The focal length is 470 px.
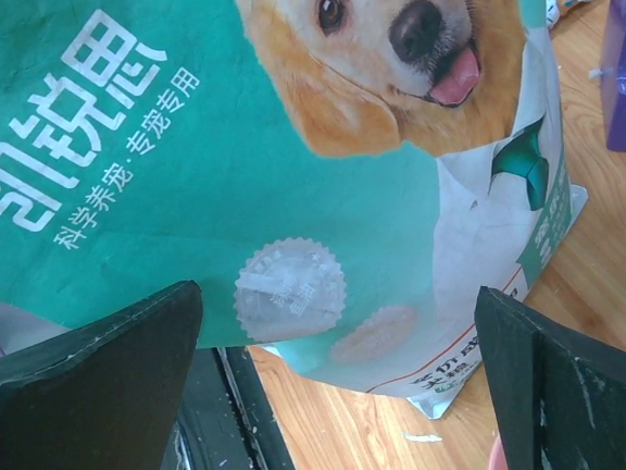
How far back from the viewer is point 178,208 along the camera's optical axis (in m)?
0.138

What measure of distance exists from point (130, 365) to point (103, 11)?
8.1 cm

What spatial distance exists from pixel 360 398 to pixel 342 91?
307mm

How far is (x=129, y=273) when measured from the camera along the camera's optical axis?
13.8 cm

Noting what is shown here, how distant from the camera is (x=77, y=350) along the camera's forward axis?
9.5 centimetres

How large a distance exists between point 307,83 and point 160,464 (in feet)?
0.370

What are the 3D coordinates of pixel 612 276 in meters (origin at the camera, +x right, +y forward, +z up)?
(0.222, 0.325, -0.031)

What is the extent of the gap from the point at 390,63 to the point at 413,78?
0.011 metres

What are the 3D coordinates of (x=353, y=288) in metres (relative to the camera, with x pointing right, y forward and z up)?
(0.016, 0.183, -0.021)

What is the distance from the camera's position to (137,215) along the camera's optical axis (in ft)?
0.438

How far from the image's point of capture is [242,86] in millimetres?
133

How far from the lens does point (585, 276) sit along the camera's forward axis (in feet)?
1.096

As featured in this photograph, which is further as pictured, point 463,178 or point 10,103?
point 463,178

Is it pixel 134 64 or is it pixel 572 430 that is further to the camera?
pixel 134 64

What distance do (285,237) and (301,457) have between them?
30.6 cm

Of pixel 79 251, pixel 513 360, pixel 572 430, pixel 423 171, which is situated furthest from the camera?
pixel 423 171

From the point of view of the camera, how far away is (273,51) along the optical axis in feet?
0.436

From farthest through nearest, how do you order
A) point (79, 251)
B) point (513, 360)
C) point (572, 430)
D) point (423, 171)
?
point (423, 171), point (79, 251), point (513, 360), point (572, 430)

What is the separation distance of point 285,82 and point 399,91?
43 millimetres

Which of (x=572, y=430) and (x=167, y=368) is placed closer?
(x=572, y=430)

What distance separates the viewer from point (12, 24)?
0.105 m

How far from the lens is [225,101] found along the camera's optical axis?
0.433ft

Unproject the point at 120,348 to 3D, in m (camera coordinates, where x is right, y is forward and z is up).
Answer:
(-0.041, 0.104, -0.024)
